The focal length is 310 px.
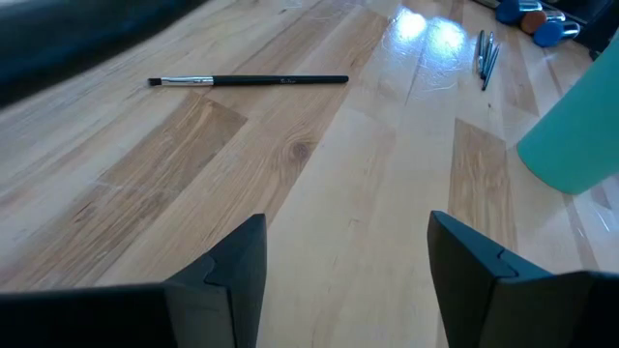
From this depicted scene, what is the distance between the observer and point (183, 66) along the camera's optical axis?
20.4cm

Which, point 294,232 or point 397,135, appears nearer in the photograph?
point 294,232

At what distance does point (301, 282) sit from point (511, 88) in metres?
0.327

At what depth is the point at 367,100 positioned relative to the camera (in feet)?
0.783

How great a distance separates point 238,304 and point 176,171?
0.333ft

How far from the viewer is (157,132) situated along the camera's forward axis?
0.163m

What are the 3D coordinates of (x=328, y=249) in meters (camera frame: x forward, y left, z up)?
(0.148, -0.008, -0.034)

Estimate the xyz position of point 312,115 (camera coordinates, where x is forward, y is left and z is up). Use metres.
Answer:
(0.208, -0.001, 0.041)

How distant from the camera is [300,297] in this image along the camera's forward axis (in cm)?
13.0

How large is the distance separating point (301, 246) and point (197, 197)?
53 millimetres

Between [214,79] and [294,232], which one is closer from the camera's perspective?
[294,232]

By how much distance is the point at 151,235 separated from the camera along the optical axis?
12.9 cm

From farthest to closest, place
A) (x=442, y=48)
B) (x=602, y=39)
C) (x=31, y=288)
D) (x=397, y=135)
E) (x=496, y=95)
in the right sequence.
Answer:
(x=602, y=39)
(x=442, y=48)
(x=496, y=95)
(x=397, y=135)
(x=31, y=288)

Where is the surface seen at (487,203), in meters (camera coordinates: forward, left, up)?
(0.201, -0.114, -0.017)

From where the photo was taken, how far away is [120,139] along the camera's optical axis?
0.505 ft

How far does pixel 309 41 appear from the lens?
0.895 feet

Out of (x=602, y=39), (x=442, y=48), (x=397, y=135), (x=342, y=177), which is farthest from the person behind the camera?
(x=602, y=39)

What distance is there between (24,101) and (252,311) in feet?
0.528

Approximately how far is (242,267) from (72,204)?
10.0 cm

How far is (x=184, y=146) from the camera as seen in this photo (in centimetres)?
16.3

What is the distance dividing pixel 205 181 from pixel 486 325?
12.8 centimetres

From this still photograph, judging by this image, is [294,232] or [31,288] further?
[294,232]

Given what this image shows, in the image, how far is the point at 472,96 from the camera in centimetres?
29.4
